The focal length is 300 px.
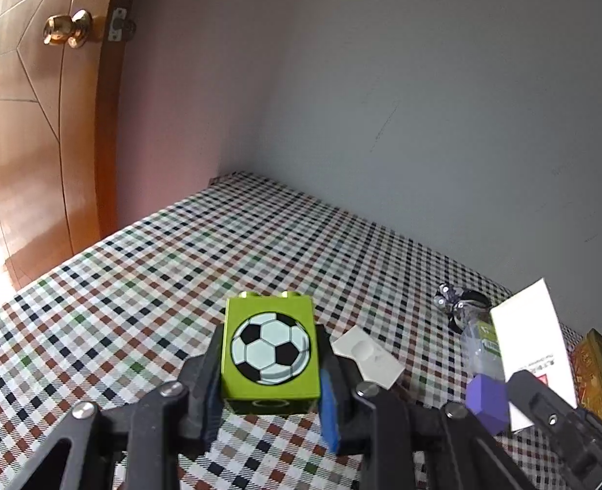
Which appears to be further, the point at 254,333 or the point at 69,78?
the point at 69,78

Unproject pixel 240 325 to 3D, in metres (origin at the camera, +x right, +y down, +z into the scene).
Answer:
(-0.020, 0.028, 0.099)

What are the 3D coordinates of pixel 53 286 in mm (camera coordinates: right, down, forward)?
(-182, 29, 165)

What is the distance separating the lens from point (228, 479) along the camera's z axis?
111 millimetres

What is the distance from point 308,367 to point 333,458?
9.1 centimetres

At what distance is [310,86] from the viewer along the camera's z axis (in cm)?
36.9

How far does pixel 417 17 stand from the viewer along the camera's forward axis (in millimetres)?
277

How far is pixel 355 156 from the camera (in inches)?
15.48

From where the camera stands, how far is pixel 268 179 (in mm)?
445

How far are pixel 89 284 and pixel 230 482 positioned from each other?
168mm

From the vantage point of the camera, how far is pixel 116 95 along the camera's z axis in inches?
13.68

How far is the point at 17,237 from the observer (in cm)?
56.6

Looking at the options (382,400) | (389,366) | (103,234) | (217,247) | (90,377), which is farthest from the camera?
(103,234)

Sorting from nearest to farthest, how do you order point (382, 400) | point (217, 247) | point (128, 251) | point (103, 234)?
point (382, 400), point (128, 251), point (217, 247), point (103, 234)

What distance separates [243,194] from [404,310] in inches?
9.46

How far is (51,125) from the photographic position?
1.181 ft

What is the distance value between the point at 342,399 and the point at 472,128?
37.4 cm

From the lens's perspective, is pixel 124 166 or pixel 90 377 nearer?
pixel 90 377

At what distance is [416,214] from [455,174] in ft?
0.26

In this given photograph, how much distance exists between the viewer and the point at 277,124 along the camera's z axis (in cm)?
40.9

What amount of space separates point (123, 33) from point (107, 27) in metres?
0.03

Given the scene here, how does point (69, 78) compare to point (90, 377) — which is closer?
point (90, 377)

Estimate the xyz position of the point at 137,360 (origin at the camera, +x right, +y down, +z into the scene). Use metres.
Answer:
(-0.096, 0.069, 0.149)
